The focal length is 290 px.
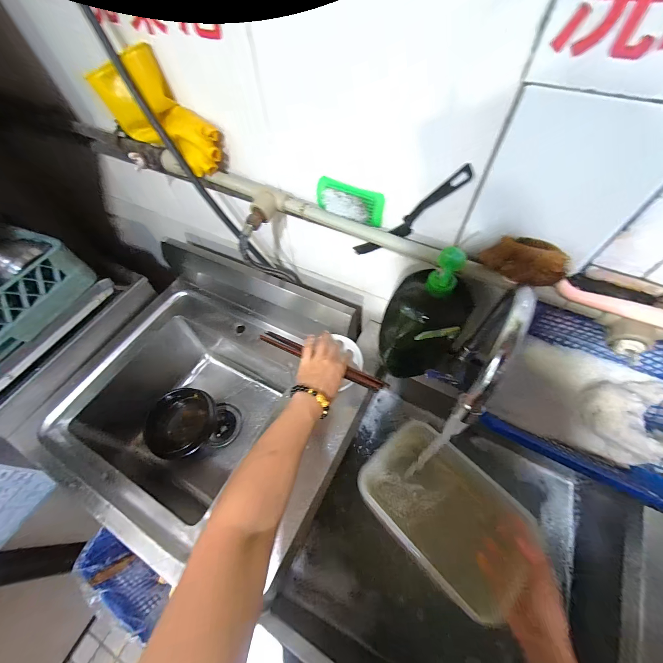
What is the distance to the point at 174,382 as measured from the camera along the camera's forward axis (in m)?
0.795

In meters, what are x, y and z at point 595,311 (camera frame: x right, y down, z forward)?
(0.305, -0.023, 0.337)

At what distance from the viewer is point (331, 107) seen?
38.0cm

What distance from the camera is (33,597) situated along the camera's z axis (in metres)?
0.808

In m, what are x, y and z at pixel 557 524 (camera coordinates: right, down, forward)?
(0.439, 0.376, 0.567)

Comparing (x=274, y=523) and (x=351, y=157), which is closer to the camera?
(x=274, y=523)

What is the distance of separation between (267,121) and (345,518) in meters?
0.708

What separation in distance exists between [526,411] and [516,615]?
24.9 centimetres

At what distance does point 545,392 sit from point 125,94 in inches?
29.68

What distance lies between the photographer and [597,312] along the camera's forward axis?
336 millimetres

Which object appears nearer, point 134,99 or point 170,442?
point 134,99

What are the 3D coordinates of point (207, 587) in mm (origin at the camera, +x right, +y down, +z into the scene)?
(-86, 178, 202)

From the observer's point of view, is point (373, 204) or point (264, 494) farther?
point (373, 204)

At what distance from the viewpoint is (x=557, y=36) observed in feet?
0.754

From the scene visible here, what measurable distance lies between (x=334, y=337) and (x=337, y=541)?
1.315 feet

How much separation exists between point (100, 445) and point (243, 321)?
385 mm

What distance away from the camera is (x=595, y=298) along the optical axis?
327 millimetres

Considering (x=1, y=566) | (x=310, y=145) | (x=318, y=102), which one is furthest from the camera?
(x=1, y=566)

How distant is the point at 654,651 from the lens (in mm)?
379

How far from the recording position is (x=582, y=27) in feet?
0.723

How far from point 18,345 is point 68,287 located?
0.451ft

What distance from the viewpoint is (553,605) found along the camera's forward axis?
0.326m

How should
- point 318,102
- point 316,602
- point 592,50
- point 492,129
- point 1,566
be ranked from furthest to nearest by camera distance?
point 1,566 → point 316,602 → point 318,102 → point 492,129 → point 592,50
